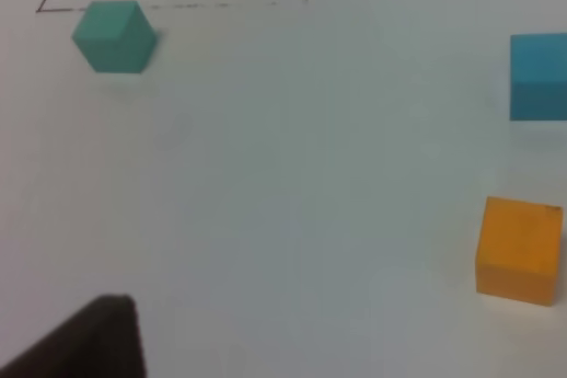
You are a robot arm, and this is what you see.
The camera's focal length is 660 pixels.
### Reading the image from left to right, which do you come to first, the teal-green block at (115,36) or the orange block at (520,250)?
The teal-green block.

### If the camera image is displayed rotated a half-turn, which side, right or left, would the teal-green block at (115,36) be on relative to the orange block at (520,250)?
Right.

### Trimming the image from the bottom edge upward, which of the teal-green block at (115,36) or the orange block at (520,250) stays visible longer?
The teal-green block.

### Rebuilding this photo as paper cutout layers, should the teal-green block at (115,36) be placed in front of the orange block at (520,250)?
No.

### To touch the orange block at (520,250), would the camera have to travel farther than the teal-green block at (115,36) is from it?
No.

